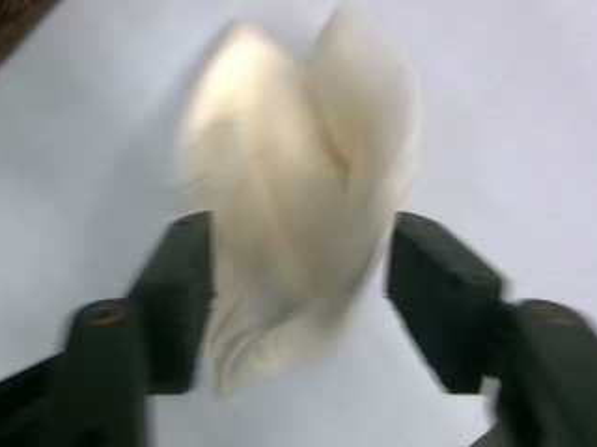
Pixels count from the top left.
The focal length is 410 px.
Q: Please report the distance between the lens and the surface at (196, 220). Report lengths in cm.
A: ~10.0 centimeters.
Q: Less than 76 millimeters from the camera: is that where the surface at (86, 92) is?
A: No.
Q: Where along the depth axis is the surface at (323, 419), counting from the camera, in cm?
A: ~17.7 centimeters.
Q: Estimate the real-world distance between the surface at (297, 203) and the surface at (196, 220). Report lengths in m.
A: ~0.048 meters.
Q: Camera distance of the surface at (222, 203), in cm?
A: ~13.8 centimeters.
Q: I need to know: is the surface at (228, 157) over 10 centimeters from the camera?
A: Yes.
